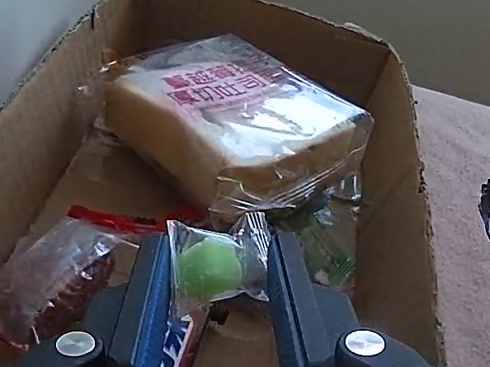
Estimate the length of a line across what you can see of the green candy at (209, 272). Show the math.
Physical size ≈ 1.5 cm
Opposite edges: (203, 239), (215, 297)
Apparent size = √((215 - 203)² + (297 - 239)²) = 59 px
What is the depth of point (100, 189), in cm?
24.7
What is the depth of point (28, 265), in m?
0.162
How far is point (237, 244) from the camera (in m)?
0.123
